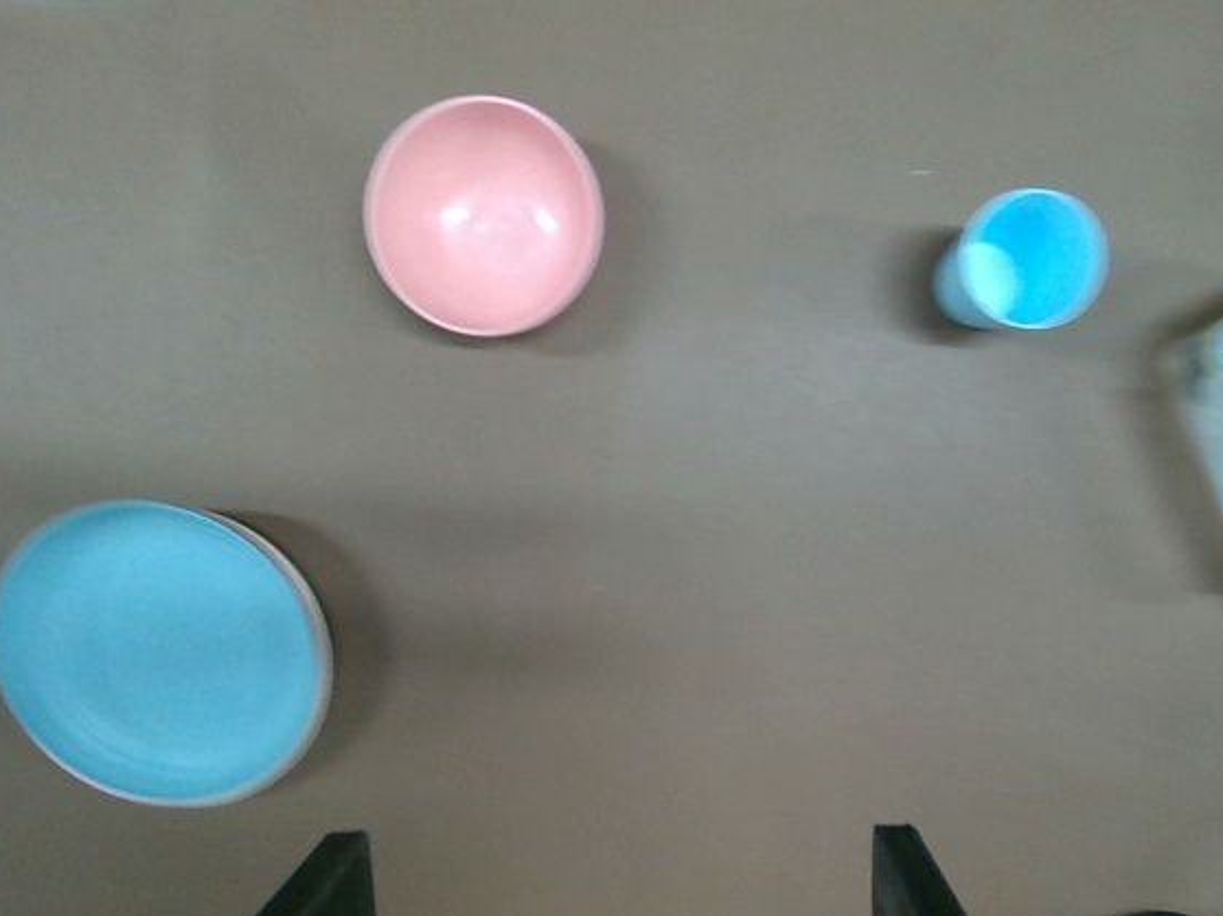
- To set a cup down right next to the blue plate at (158, 640), which side of the image should it go on, right or left?
- left
- On which side should I place a label so it stays clear of the blue plate at (158, 640), right or left?
- right
